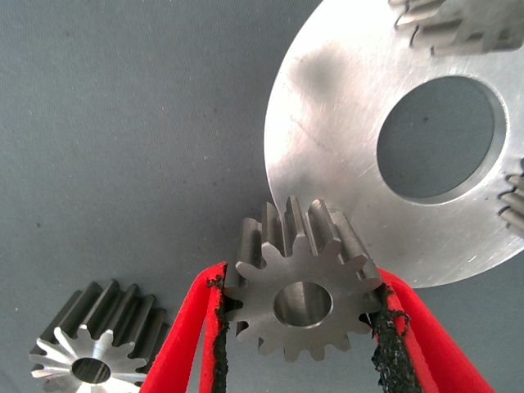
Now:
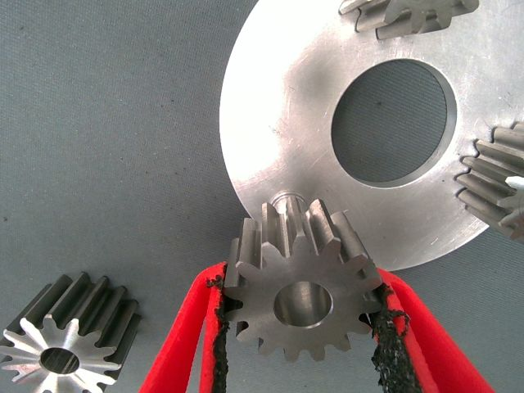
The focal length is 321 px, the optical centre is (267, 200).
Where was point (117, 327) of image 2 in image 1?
[148, 338]
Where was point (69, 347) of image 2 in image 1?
[99, 357]
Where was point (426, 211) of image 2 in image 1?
[466, 229]
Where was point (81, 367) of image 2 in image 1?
[112, 376]
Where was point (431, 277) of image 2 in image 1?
[463, 294]
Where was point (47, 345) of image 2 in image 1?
[79, 355]
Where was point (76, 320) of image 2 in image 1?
[110, 331]
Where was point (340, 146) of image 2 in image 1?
[384, 161]
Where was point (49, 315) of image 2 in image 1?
[84, 326]
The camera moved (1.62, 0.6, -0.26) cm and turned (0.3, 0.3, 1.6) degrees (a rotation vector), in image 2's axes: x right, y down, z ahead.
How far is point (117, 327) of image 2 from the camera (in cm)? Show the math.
Same point in image 1: (148, 338)
Lens distortion: small
Corrected for the turn = (148, 338) rotated by (-0.3, -0.3, -1.6) degrees = (150, 344)
Shift in x = 150 − 117 = 33 px
Pixels from centre = 150 − 267 = -117 px
Depth = (focal length × move right − pixels from centre × move ahead) / shift = (321 × 1.62 − (-117) × (-0.26)) / 33 = (520.02 − 30.42) / 33 = 489.6 / 33 = 14.8 cm
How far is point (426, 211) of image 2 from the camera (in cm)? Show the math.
Same point in image 1: (466, 229)
Lens distortion: small
Corrected for the turn = (466, 229) rotated by (-0.3, -0.3, -1.6) degrees = (465, 225)
Shift in x = 465 − 426 = 39 px
Pixels from centre = 465 − 267 = 198 px
Depth = (focal length × move right − pixels from centre × move ahead) / shift = (321 × 1.62 − 198 × (-0.26)) / 39 = (520.02 − (-51.48)) / 39 = 571.5 / 39 = 14.7 cm
